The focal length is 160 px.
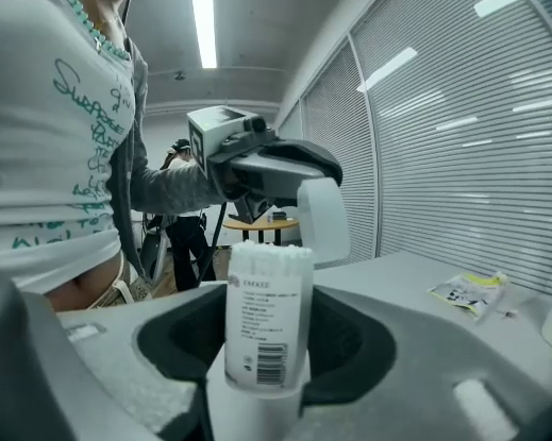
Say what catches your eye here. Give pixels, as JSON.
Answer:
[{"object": "cotton swab container", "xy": [266, 300]}]

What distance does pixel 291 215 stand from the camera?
2.68 metres

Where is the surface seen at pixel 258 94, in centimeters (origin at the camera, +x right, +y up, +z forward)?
(-34.2, 273.5, 283.7)

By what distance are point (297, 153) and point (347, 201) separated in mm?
1276

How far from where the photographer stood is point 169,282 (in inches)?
72.30

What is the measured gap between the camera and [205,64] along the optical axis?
4.939 ft

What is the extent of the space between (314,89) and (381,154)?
1.31 metres

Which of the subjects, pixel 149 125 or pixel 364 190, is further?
pixel 149 125

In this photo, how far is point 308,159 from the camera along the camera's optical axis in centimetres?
16.5

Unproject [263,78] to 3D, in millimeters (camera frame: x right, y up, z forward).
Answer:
(-229, 2927, 2554)

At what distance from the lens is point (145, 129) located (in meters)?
2.46

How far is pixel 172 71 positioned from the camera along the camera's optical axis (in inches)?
66.12

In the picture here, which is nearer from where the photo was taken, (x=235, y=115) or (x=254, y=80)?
(x=235, y=115)

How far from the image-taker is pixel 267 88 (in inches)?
111.60

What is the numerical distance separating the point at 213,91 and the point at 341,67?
9.286 feet

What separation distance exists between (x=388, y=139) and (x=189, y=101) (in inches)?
128.78

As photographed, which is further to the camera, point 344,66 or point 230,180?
point 344,66

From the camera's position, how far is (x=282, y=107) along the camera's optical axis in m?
2.63
